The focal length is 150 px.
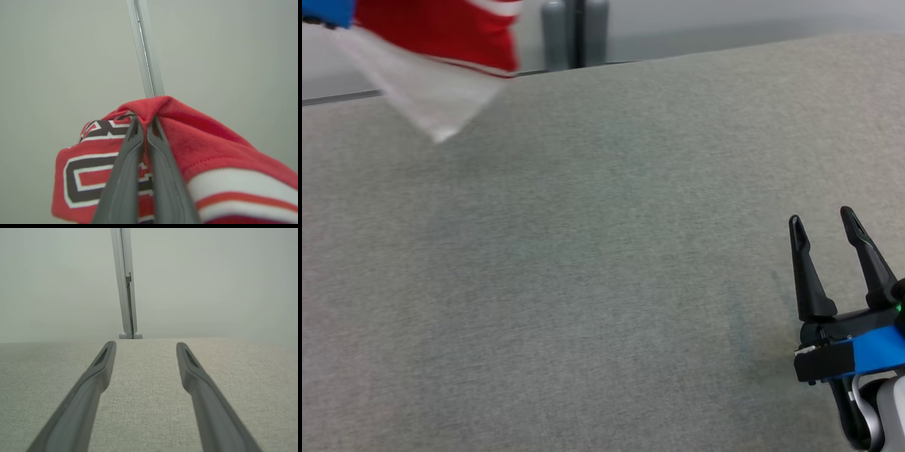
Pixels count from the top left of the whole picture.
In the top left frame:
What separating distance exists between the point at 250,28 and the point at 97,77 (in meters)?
0.594

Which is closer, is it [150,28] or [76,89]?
[76,89]

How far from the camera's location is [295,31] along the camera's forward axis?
1.962 ft

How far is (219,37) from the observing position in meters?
0.536

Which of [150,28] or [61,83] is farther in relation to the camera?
[150,28]

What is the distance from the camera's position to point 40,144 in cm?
42.9

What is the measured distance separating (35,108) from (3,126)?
0.096 m

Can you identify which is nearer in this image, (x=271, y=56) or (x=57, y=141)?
(x=57, y=141)

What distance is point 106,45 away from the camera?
0.469 metres

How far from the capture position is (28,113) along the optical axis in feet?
1.388

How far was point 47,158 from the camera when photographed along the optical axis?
431mm

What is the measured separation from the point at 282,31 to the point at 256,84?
0.837ft

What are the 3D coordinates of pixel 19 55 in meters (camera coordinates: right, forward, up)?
(-0.369, 0.415, 0.160)

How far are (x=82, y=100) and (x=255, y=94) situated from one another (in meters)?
0.620

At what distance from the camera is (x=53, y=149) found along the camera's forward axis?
1.426ft

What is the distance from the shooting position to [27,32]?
0.419 m

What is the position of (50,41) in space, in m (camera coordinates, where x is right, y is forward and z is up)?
(-0.288, 0.433, 0.206)
